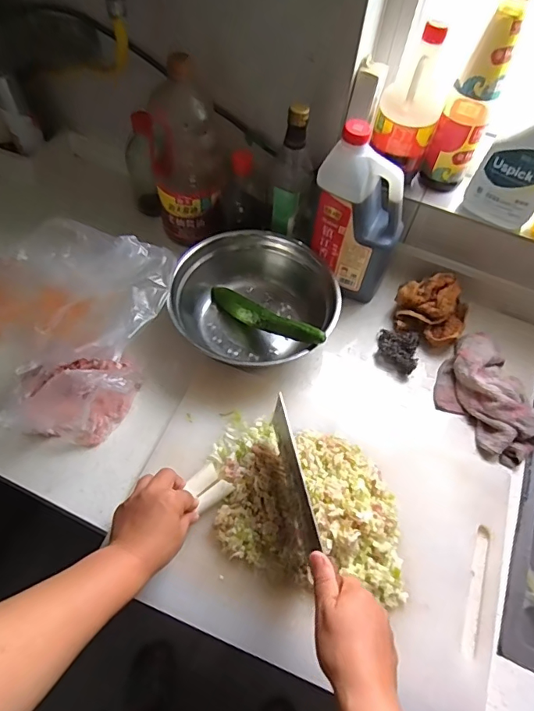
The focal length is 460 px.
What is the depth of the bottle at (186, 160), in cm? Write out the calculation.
Opposite edges: (169, 54), (203, 239)
True span ≈ 30.1 cm
Apparent span = sqrt((203 - 169)^2 + (239 - 54)^2) = 188 px
Depth = focal length * true span / apparent span = 460 * 30.1 / 188 = 73.6 cm
